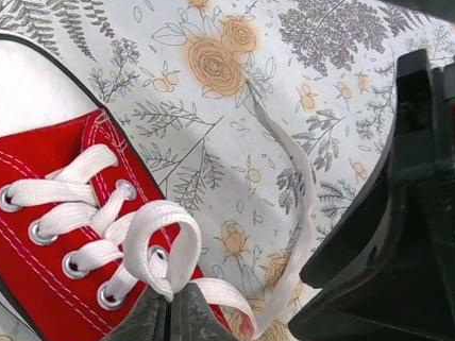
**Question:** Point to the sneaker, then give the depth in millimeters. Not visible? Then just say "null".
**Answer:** [37, 268], 152mm

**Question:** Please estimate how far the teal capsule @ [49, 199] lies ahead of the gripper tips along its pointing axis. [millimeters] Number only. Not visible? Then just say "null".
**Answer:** null

